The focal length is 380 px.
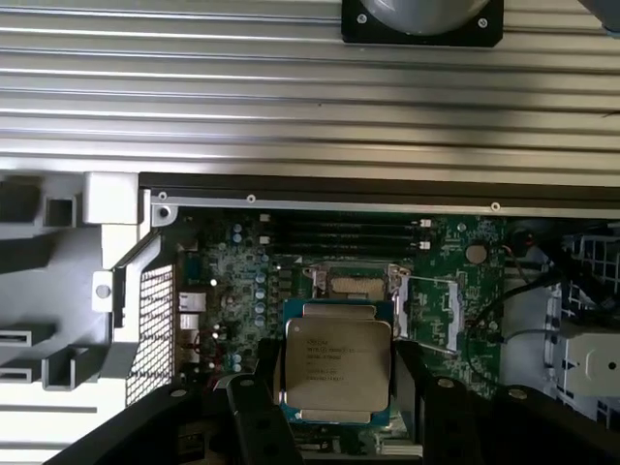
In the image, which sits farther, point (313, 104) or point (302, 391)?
point (313, 104)

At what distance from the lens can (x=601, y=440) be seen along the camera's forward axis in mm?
78

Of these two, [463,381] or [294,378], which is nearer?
[294,378]

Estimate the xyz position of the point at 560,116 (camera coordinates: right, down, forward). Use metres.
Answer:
(0.256, -0.122, 0.385)

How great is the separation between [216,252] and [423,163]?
0.736 ft

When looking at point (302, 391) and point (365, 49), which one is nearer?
point (302, 391)

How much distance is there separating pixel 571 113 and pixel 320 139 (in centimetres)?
25.8

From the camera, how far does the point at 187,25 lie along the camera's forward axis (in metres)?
0.379

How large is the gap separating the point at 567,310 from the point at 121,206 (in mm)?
387

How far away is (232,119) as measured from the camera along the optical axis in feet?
1.251

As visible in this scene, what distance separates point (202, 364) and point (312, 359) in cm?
25.8

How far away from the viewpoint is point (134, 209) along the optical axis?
0.699ft

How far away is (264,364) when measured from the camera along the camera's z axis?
0.404 feet

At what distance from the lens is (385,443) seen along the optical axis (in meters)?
0.366

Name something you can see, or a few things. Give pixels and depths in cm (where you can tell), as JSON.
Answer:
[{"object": "cpu", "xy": [337, 363], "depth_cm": 14.1}, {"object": "open socket", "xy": [351, 283], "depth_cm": 36.3}, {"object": "green motherboard", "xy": [455, 291]}]

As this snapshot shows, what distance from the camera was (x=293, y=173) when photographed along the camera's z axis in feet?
1.258

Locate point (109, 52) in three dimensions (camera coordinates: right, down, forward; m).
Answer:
(-0.200, -0.184, 0.377)

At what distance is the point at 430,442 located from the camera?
76 mm
